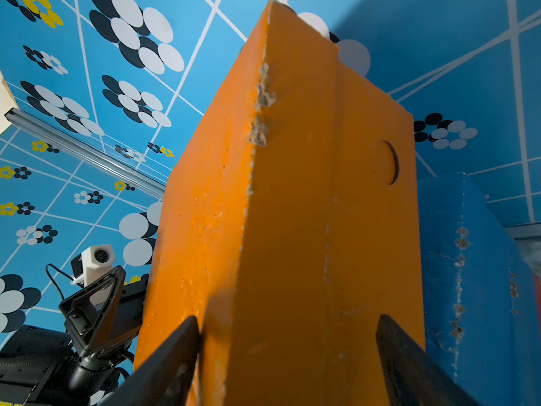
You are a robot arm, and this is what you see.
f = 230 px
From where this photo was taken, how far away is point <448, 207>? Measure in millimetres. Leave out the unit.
167
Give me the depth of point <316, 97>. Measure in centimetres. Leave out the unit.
10.0
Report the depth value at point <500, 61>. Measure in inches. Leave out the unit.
8.5
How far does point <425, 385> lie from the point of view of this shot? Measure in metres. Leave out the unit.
0.059
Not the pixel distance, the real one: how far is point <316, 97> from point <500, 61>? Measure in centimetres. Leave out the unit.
26.0
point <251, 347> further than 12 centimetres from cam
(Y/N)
N.
